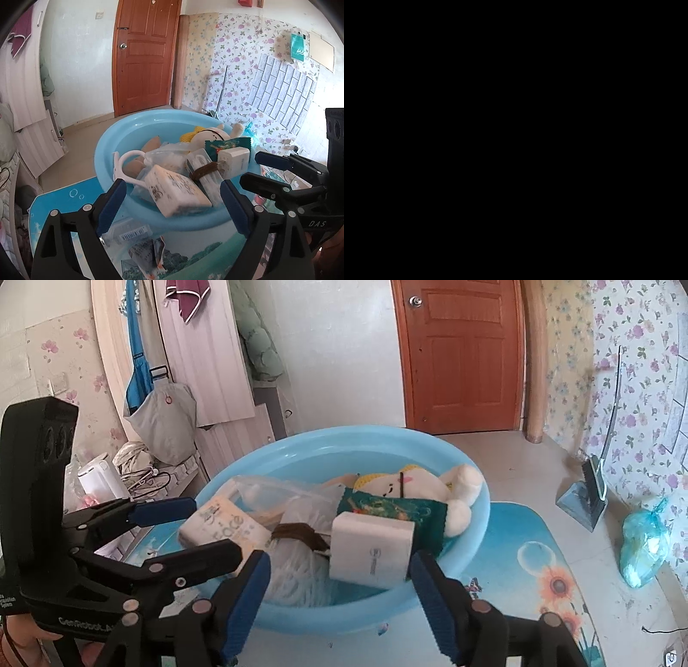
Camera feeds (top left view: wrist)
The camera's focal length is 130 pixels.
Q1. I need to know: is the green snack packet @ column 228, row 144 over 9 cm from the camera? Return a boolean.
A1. true

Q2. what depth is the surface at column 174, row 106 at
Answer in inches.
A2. around 75.9 in

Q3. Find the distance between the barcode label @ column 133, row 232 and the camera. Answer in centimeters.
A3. around 13.5 cm

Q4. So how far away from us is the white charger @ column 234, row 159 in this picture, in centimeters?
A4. around 15.7 cm

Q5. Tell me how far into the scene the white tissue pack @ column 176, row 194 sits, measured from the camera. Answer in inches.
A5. around 3.8 in

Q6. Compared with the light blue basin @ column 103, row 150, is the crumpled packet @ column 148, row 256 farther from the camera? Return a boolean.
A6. false

